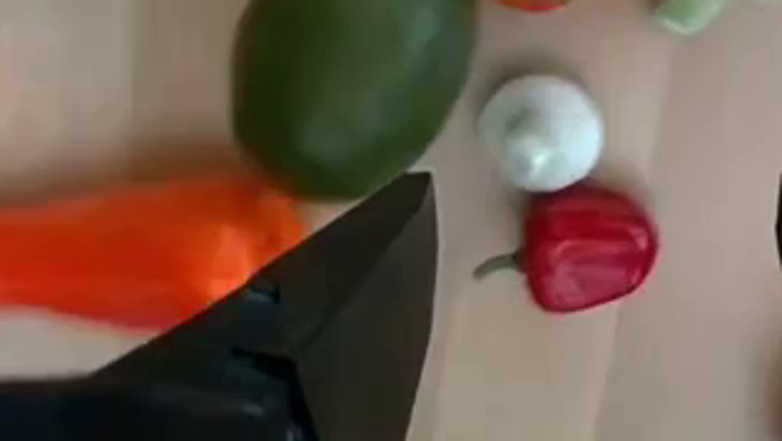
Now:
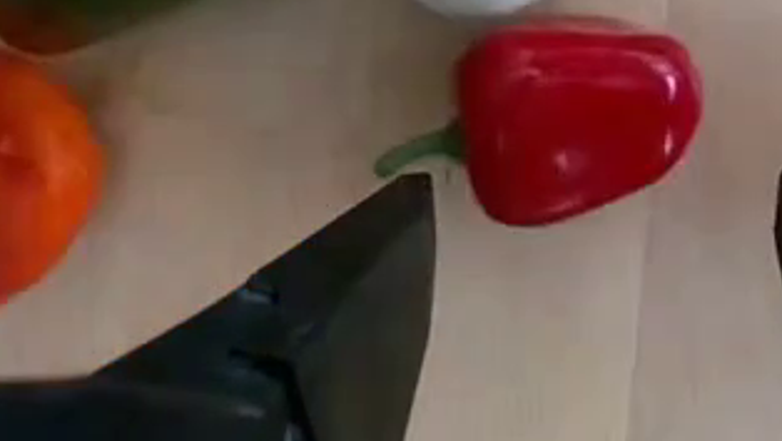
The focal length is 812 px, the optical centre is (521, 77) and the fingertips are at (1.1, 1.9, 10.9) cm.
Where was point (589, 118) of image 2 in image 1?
[594, 257]
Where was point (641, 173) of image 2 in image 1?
[621, 289]
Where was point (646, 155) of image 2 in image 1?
[624, 280]
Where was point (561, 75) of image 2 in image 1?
[582, 235]
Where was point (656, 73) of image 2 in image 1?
[633, 235]
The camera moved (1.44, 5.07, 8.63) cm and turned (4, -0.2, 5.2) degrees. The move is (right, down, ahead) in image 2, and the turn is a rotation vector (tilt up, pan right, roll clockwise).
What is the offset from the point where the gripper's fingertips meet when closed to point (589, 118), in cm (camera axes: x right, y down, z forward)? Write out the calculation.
Same point in image 1: (594, 257)
Lens distortion: small
With the camera's turn undone = (594, 257) rotated by (-4, 0.2, -5.2) degrees = (617, 310)
Disparity in y = 310 - 118 = 192 px
Pixels from centre = 310 - 77 = 233 px
Depth = (focal length * move down - pixels from centre * move ahead) / disparity = (812 * 5.07 - 233 * 8.63) / 192 = (4116.84 - 2010.79) / 192 = 2106.05 / 192 = 11.0 cm
Right of the camera = (x - centre x) * depth / focal length = (589 - 521) * 11.0 / 812 = 0.9 cm
Down from the camera = (y - centre y) * depth / focal length = (118 - 77) * 11.0 / 812 = 0.6 cm
From the fingertips = (right, down, depth) - fingertips = (0.9, 0.6, 11.0) - (1.1, 1.9, 10.9) = (-0.2, -1.3, 0.1) cm
Would the fingertips close on that exact spot? maybe
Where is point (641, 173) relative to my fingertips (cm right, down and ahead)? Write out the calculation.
Same point in image 1: (621, 289)
Lens distortion: small
With the camera's turn undone = (621, 289) rotated by (-4, 0.2, -5.2) degrees = (648, 340)
Disparity in y = 340 - 173 = 167 px
Pixels from centre = 340 - 77 = 263 px
Depth = (focal length * move down - pixels from centre * move ahead) / disparity = (812 * 5.07 - 263 * 8.63) / 167 = (4116.84 - 2269.69) / 167 = 1847.15 / 167 = 11.1 cm
Right of the camera = (x - centre x) * depth / focal length = (641 - 521) * 11.1 / 812 = 1.6 cm
Down from the camera = (y - centre y) * depth / focal length = (173 - 77) * 11.1 / 812 = 1.3 cm
From the fingertips = (right, down, depth) - fingertips = (1.6, 1.3, 11.1) - (1.1, 1.9, 10.9) = (0.5, -0.6, 0.2) cm
Would the fingertips close on that exact spot? yes
